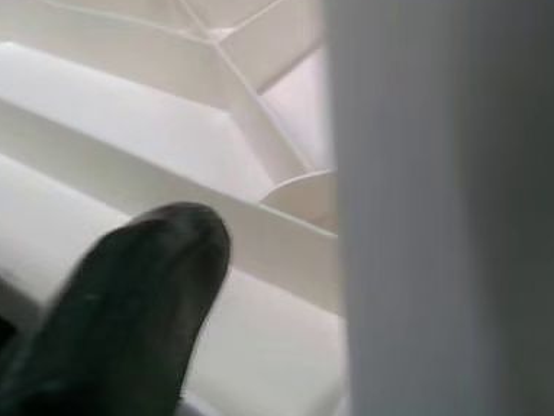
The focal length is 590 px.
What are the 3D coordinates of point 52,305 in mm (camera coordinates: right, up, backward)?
(-26, -11, -72)

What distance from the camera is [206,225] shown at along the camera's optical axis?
3.51 inches

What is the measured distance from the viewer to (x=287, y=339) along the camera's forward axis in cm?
13.1

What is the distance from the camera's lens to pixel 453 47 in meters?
0.066

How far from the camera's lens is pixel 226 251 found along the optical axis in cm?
9.3

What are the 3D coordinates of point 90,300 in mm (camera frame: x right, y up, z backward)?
(-20, -10, -68)

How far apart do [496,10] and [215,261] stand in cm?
5.2

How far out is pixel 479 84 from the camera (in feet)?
0.216

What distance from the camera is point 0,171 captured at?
0.645 ft

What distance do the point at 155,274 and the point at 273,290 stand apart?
0.223ft

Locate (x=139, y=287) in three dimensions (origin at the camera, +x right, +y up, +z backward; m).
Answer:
(-0.016, -0.009, -0.071)

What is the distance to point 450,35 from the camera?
0.065 metres

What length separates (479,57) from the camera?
0.065m

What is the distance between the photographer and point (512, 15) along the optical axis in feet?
0.201
